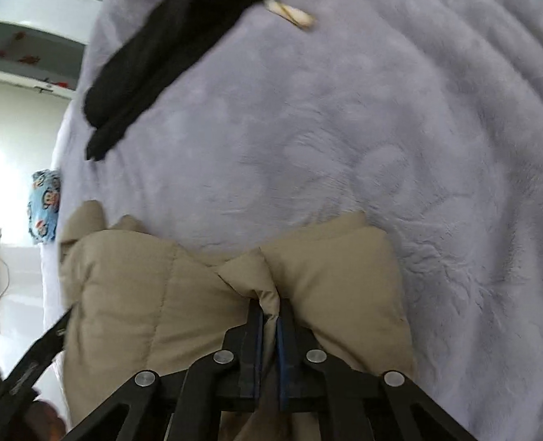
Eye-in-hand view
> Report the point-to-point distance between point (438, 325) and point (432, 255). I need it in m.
0.04 m
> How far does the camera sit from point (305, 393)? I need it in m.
0.06 m
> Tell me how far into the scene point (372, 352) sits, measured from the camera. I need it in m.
0.08 m
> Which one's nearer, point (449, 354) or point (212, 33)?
point (449, 354)
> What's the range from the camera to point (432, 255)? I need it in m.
0.11 m
